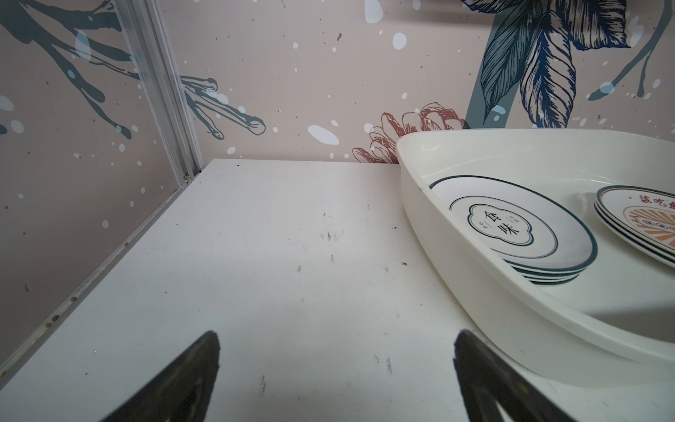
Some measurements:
the spot at 567,320 depth estimate (mm) ... 129
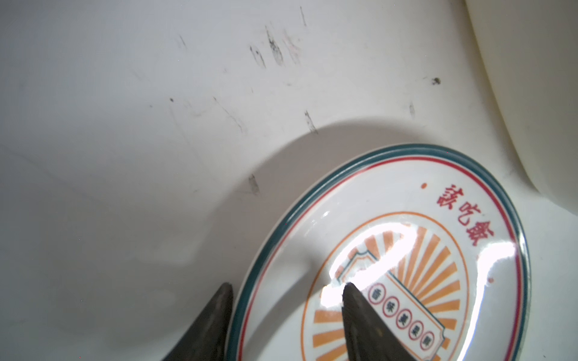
the spot at 260,102 depth estimate (mm) ... 94
